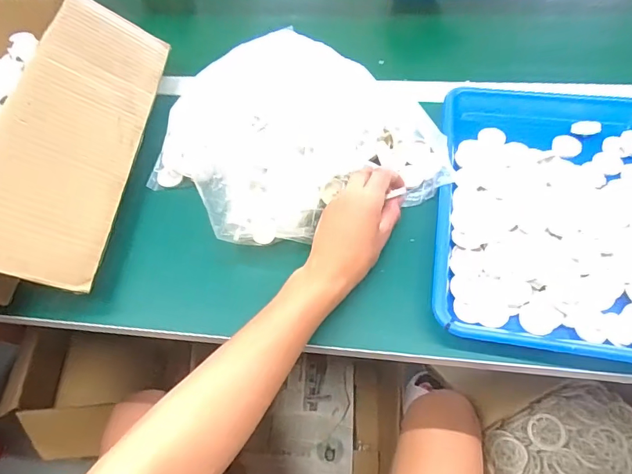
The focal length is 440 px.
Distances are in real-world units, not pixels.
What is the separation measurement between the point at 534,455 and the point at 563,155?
0.52 metres

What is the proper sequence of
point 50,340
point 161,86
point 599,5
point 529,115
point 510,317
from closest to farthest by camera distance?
1. point 510,317
2. point 529,115
3. point 161,86
4. point 50,340
5. point 599,5

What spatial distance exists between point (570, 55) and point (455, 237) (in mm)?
1214

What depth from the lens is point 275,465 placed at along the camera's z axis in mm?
991

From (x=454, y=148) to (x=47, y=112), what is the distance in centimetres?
46.3

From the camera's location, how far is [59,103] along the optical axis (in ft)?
1.60

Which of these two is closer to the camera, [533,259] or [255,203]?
[533,259]

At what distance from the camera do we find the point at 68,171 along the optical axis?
45.9 centimetres

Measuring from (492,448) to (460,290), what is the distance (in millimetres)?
454

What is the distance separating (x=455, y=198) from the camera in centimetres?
48.1

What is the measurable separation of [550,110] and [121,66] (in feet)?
1.79

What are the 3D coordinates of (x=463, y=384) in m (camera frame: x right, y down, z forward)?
(0.250, 0.250, 0.739)

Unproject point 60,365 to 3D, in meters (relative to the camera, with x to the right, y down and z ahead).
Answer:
(-0.592, 0.298, 1.011)

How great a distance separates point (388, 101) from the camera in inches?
21.55

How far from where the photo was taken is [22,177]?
426 mm

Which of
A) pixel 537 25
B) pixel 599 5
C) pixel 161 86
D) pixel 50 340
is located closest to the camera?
pixel 161 86

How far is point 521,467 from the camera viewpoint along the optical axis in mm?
724

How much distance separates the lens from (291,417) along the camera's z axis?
1036 mm

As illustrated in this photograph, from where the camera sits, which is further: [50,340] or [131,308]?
[50,340]

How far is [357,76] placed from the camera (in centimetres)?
55.8

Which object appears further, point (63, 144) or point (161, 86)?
point (161, 86)

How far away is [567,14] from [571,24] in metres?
0.03

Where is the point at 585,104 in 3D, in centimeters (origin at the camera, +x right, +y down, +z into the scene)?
(33.5, -16.4, 54.2)
